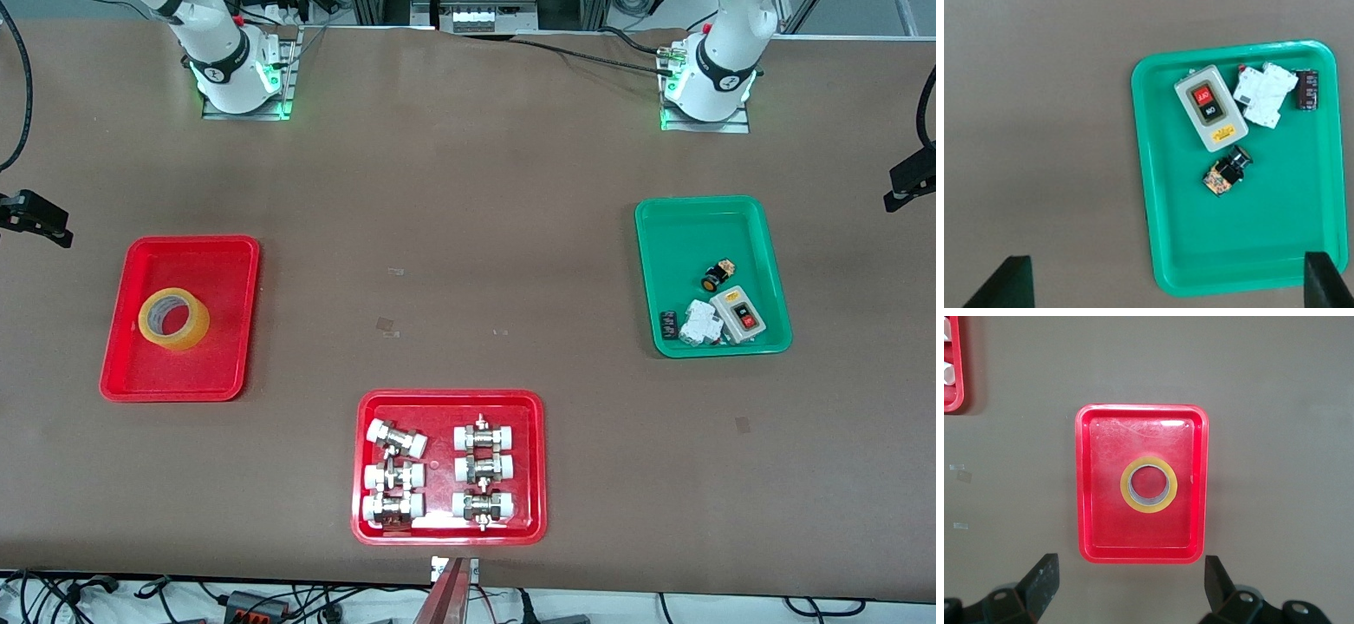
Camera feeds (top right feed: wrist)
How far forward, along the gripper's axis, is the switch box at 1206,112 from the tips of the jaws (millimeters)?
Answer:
about 405 millimeters
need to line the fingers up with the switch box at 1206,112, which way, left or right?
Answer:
right
